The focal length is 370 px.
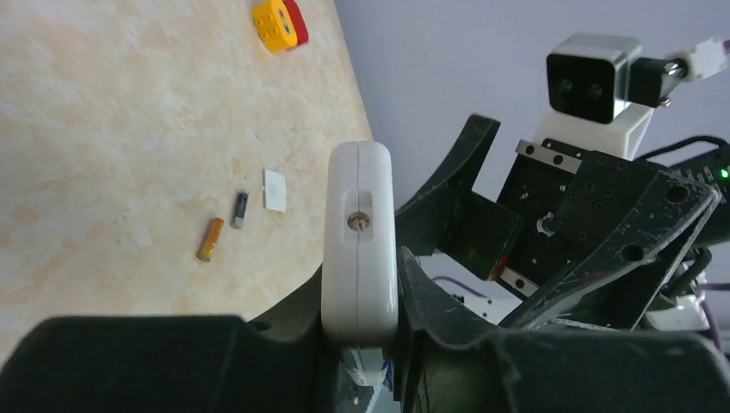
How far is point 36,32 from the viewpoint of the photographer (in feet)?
0.823

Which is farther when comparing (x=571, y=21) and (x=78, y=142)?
(x=571, y=21)

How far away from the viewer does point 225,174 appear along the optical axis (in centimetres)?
38.8

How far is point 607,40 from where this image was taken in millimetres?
204

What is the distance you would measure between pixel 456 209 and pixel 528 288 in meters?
0.068

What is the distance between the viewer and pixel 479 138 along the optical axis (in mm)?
244

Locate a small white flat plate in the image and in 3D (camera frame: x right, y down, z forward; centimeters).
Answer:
(275, 190), at (-11.8, -2.0, 45.6)

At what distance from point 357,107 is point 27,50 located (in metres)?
0.548

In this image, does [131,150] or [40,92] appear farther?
[131,150]

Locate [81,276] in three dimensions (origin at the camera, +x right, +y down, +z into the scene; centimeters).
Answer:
(-19.6, 4.7, 24.9)

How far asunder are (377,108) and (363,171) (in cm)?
76.3

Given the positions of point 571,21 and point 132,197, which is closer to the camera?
point 132,197

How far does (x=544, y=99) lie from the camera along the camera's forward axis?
0.711 metres

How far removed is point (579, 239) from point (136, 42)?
37.3 cm

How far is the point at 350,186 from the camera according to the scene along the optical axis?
9.1cm

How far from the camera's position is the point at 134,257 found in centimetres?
28.4

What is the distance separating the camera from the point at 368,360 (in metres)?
0.093

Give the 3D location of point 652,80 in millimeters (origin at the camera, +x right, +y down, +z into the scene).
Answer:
(148, -66, 193)
